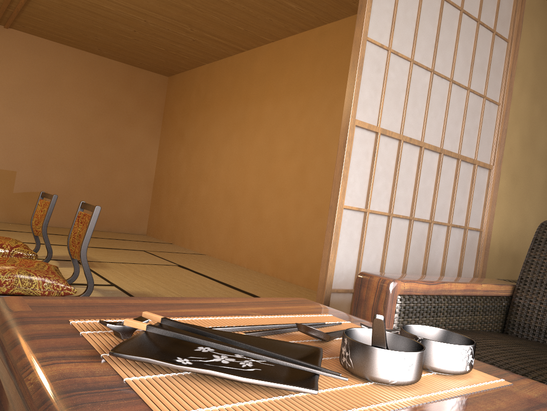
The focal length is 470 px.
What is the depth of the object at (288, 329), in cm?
61.7
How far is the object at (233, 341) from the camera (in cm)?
47.0
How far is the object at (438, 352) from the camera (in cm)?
55.2
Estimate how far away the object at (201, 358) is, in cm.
45.2
